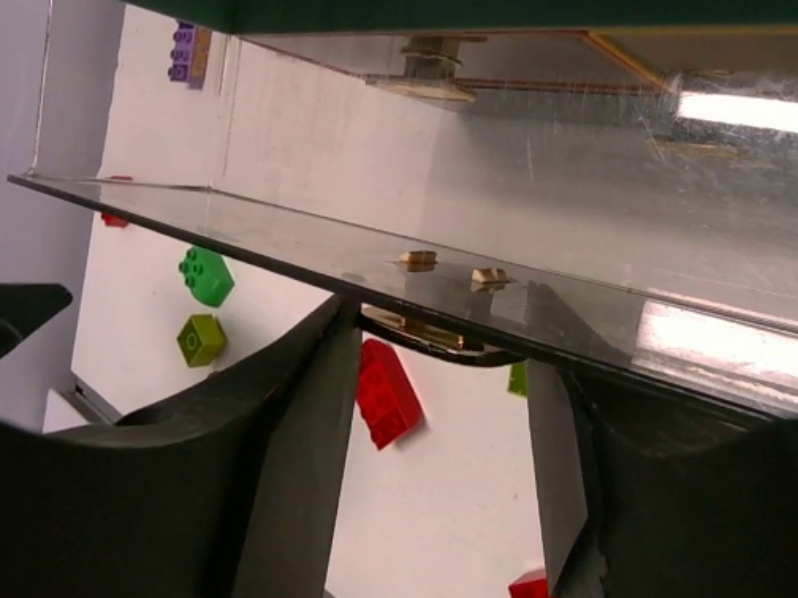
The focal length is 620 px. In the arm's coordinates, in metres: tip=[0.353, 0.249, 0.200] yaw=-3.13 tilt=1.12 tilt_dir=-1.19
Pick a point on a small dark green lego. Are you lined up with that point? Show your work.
Small dark green lego: at (209, 283)
Spot straight below the gripper: (446, 307)
Gap right in the picture ≈ -0.388 m
Gap up in the picture ≈ 0.017 m
Picture right, in the arm's axes = (cos(yaw), sin(yaw)) = (cos(-3.13), sin(-3.13)) = (-1.000, -0.012)
Picture up, in the arm's axes = (-sin(yaw), cos(yaw)) = (0.012, -1.000)
Move = gap right × picture right + gap up × picture up = -0.388 × (-1.000, -0.012) + 0.017 × (0.012, -1.000) = (0.388, -0.012) m
Goal = tip + move = (0.353, 0.249) + (0.388, -0.012) = (0.741, 0.237) m
Distance to move = √(0.388² + (-0.012)²) = 0.388 m
Lined up (within 0.02 m)? 0.388 ≥ 0.02, so no
